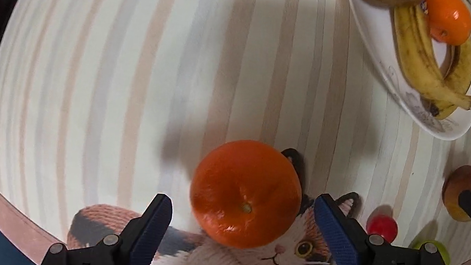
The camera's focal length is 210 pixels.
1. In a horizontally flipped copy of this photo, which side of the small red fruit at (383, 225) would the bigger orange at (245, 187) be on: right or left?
right
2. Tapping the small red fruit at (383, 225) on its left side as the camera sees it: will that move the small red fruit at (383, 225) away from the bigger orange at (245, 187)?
yes
